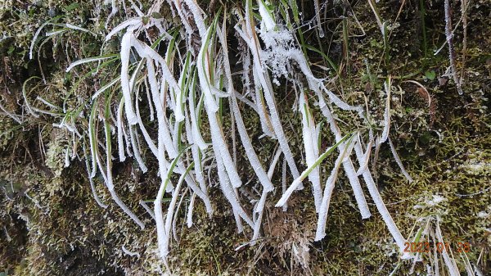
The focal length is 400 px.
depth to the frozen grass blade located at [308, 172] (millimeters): 508
